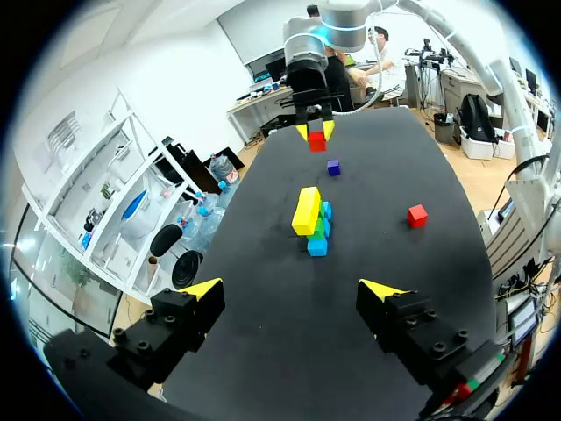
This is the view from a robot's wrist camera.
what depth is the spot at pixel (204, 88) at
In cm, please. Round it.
207
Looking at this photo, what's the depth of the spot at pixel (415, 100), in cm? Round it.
185
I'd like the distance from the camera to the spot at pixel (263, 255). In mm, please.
405
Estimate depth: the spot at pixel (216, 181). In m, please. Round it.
2.10
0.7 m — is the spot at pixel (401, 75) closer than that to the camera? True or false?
False
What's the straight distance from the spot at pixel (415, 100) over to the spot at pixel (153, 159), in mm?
3326
